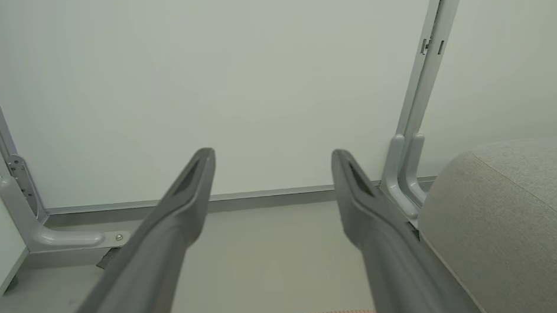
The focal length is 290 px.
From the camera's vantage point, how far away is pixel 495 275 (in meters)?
0.487

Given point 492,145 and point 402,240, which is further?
point 492,145

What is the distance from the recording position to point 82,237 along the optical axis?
24.39 inches

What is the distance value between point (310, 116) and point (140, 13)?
441 millimetres

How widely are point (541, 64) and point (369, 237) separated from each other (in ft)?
3.555

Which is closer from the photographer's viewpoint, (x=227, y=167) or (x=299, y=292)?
(x=299, y=292)

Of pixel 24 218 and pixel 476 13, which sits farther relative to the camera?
pixel 476 13

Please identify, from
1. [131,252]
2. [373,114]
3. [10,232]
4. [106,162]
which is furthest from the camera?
[373,114]

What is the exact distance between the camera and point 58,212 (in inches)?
27.80

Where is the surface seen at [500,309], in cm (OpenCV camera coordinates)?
(35.8, 24.8, 47.9)

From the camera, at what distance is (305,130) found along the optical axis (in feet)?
2.477

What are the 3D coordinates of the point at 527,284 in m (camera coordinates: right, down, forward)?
(0.366, 0.188, 0.435)

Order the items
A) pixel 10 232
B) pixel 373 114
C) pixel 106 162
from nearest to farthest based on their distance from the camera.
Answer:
pixel 10 232
pixel 106 162
pixel 373 114

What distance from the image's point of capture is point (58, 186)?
2.202 feet

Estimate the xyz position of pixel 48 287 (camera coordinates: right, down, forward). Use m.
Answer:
(-0.499, 0.287, 0.602)

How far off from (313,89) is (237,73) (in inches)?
7.45

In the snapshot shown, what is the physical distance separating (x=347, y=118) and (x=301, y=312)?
468mm

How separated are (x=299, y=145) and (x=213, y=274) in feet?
1.239

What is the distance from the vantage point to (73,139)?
0.622m

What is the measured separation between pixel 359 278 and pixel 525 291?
31.8cm

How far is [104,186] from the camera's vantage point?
2.297 ft

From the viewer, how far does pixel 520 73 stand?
0.824 m

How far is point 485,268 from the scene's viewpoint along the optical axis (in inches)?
19.88
